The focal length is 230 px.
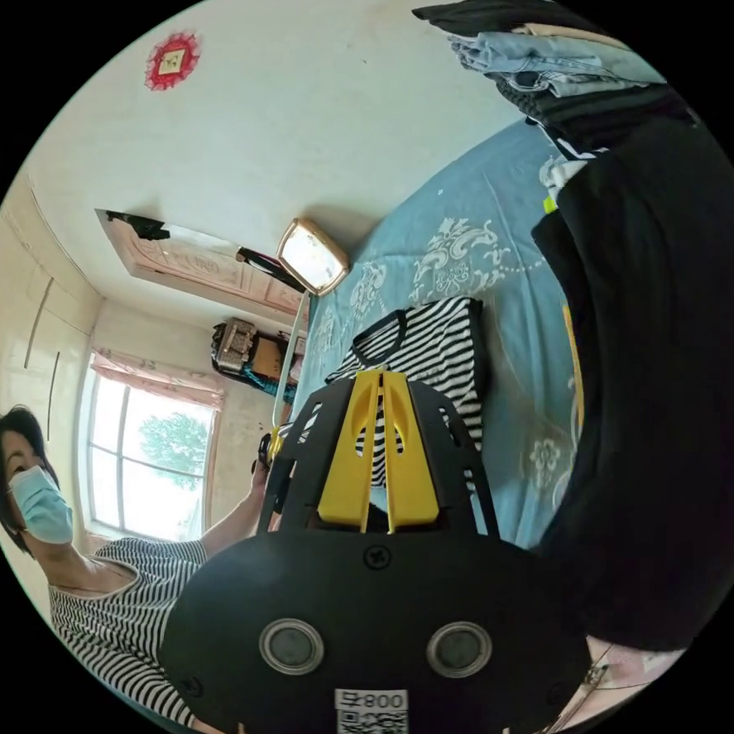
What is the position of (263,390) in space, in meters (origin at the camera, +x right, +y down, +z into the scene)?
(-1.368, 0.291, 2.896)

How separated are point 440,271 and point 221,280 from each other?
84.74 inches

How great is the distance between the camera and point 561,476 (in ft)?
0.666

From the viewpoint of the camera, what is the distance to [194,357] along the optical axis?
112.29 inches

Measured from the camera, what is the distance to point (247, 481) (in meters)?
3.018

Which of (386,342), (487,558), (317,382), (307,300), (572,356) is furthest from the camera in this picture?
(307,300)

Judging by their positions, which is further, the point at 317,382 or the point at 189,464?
the point at 189,464

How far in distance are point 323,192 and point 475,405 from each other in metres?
1.024

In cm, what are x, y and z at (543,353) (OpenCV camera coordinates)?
(24.8, -2.2, 27.1)

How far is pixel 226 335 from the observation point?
235.9cm

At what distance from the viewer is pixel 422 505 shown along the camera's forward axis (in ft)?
0.196

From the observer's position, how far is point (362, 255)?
99.3 cm

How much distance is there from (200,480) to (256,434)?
130.6 centimetres

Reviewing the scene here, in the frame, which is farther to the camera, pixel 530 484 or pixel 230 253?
pixel 230 253

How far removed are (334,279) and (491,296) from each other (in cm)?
93.9

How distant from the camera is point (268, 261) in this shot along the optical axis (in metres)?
1.384

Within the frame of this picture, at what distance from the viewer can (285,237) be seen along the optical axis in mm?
1069

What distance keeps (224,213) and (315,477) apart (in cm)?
150.8

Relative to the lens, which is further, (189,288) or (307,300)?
(189,288)

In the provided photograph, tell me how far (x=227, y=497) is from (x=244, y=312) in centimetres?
281.2

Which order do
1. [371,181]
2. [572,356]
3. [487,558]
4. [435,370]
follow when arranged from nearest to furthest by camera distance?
[487,558] → [572,356] → [435,370] → [371,181]

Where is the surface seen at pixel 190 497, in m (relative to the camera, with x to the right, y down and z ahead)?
(-2.889, 2.042, 2.762)

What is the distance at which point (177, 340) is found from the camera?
2739mm
